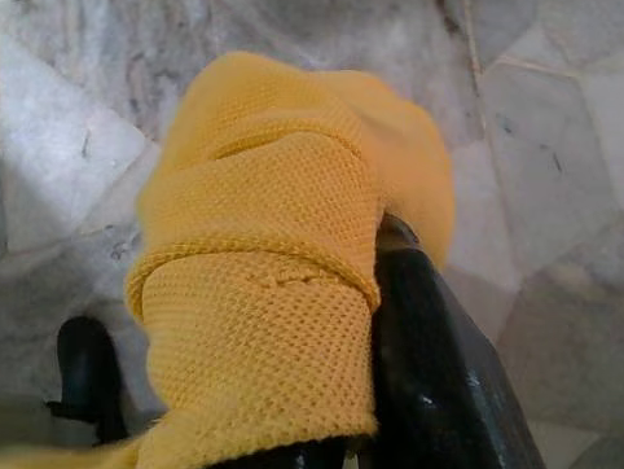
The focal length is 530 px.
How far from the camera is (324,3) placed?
690 millimetres

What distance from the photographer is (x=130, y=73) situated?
689 mm

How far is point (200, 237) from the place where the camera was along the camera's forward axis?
0.215 feet

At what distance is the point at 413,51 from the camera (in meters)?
0.69

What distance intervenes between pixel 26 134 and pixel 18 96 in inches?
2.18

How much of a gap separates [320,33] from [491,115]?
0.822 feet

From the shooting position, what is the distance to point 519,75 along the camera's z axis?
27.08 inches

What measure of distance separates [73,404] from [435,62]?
0.64 m

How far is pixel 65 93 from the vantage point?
2.265 ft

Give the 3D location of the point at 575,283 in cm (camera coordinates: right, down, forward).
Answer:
(33.9, 6.2, 69.4)

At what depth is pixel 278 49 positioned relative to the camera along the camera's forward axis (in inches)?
27.14

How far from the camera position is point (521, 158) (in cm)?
69.0

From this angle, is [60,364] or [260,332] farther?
[60,364]

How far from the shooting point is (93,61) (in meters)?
0.69

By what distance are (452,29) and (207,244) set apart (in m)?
0.71

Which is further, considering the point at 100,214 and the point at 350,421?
the point at 100,214

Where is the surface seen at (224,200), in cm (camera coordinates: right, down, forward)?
(-1.2, -0.5, 6.8)

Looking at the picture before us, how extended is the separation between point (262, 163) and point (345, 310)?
2.4 cm

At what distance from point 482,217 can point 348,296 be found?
26.33 inches

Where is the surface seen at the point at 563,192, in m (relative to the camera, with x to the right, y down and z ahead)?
(0.325, -0.055, 0.691)

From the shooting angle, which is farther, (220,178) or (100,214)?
(100,214)
